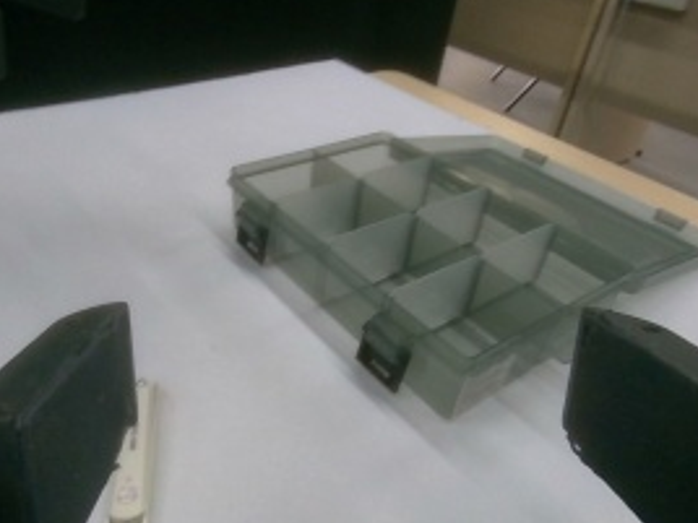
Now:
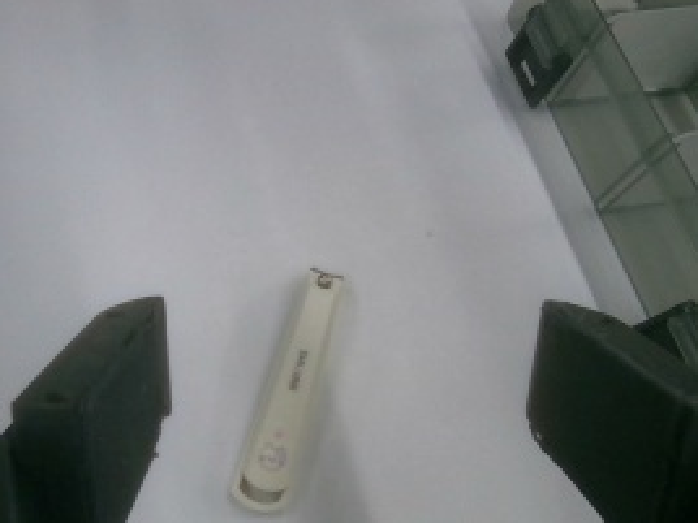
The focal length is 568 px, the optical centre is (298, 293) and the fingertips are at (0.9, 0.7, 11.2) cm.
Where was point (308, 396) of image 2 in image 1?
[145, 454]
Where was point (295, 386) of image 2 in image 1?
[134, 447]
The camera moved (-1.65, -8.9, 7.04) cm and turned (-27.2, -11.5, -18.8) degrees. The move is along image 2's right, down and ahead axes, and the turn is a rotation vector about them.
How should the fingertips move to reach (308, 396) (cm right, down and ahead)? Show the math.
Same point in image 1: (145, 454)
Lens distortion: small
Corrected for the turn = (145, 454) rotated by (27.2, 11.5, 18.8) degrees = (265, 144)
Parallax in y = 144 - 396 = -252 px
Pixels from centre = 144 - 293 = -149 px
Depth = (focal length * move down - pixels from centre * move ahead) / parallax = (568 * (-8.9) - (-149) * 7.04) / (-252) = (-5055.2 - (-1048.96)) / (-252) = -4006.24 / (-252) = 15.9 cm
Right of the camera = (x - centre x) * depth / focal length = (308 - 298) * 15.9 / 568 = 0.3 cm
Down from the camera = (y - centre y) * depth / focal length = (396 - 293) * 15.9 / 568 = 2.9 cm
From the fingertips = (right, down, depth) - fingertips = (0.3, 2.9, 15.9) - (0.9, 0.7, 11.2) = (-0.6, 2.2, 4.7) cm
Would the fingertips close on that exact spot? no
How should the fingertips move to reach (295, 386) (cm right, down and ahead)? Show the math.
Same point in image 1: (134, 447)
Lens distortion: small
Corrected for the turn = (134, 447) rotated by (27.2, 11.5, 18.8) degrees = (257, 134)
Parallax in y = 134 - 386 = -252 px
Pixels from centre = 134 - 293 = -159 px
Depth = (focal length * move down - pixels from centre * move ahead) / parallax = (568 * (-8.9) - (-159) * 7.04) / (-252) = (-5055.2 - (-1119.36)) / (-252) = -3935.84 / (-252) = 15.6 cm
Right of the camera = (x - centre x) * depth / focal length = (295 - 298) * 15.6 / 568 = -0.1 cm
Down from the camera = (y - centre y) * depth / focal length = (386 - 293) * 15.6 / 568 = 2.6 cm
From the fingertips = (right, down, depth) - fingertips = (-0.1, 2.6, 15.6) - (0.9, 0.7, 11.2) = (-1.0, 1.9, 4.4) cm
Would the fingertips close on that exact spot? no
